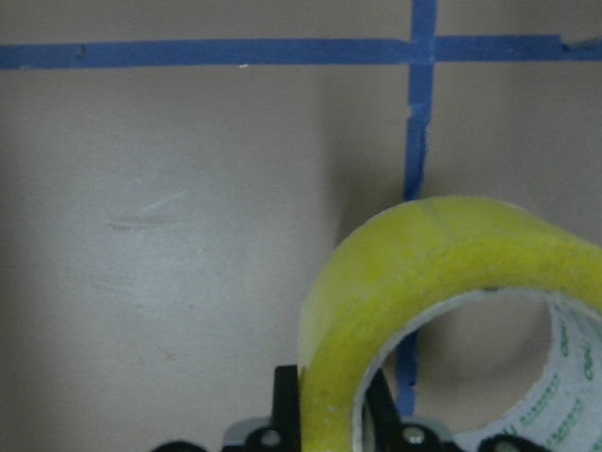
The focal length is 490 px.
Can you tell how far the surface at (485, 264) is from the camera? (in mm)
Answer: 126 millimeters.
Straight-line distance, the surface at (22, 44) to the surface at (382, 238)? (in mm)
Answer: 163 millimeters.
Camera-to-surface at (37, 285) range? (in mm)
Answer: 220 millimeters.
Which one is more in the foreground, the surface at (22, 44) or the surface at (382, 238)?
Answer: The surface at (382, 238).
Depth estimate for the surface at (517, 118), please. (in mm)
Answer: 199 millimeters.
